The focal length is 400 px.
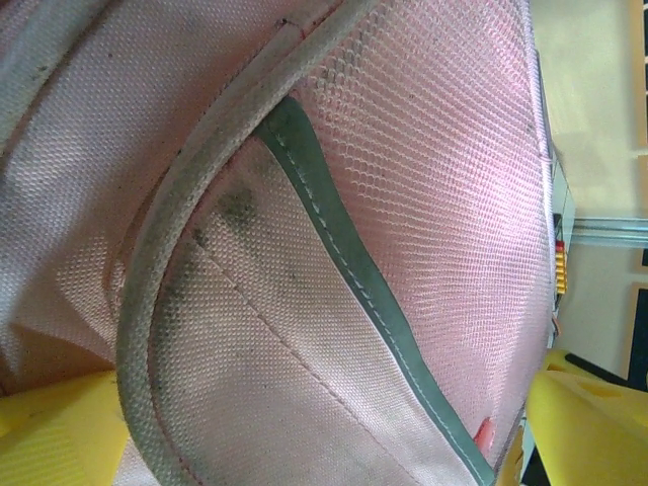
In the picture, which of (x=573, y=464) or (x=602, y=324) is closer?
(x=573, y=464)

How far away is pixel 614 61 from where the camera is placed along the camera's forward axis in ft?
1.418

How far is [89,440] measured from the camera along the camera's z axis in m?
0.078

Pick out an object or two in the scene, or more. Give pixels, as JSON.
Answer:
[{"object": "grey-green strip", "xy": [355, 274]}]

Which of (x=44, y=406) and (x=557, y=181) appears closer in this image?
(x=44, y=406)

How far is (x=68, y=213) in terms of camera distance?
82 mm

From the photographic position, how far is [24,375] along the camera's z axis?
3.21 inches

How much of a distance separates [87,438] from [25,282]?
0.033 meters

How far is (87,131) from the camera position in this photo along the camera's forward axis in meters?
0.082

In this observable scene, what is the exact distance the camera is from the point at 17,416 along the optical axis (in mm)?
70

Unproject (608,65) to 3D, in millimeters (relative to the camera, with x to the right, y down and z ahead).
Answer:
(317, -200, 440)

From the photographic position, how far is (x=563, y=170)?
2.145ft

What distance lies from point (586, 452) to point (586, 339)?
2.634 ft

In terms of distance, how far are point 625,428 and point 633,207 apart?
32.19 inches

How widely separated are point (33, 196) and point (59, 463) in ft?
0.163

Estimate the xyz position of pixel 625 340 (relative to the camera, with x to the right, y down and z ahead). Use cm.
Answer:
(54.1, 17.0, 70.7)

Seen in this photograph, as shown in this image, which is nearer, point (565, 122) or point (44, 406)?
point (44, 406)

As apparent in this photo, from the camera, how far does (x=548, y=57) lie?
0.451 meters
